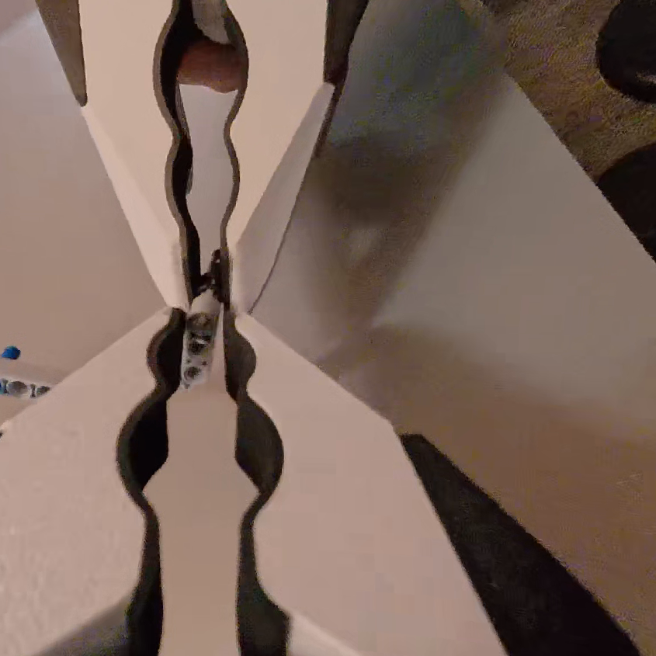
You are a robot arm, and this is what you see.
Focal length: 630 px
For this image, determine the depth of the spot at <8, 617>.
6.0 cm

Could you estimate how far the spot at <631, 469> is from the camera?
19.4 cm

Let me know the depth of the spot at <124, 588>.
6.6 cm

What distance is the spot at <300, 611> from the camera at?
6.8 cm

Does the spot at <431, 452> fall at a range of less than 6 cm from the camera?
no

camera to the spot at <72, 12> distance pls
15.5 cm

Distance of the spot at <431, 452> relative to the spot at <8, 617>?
6.3 cm

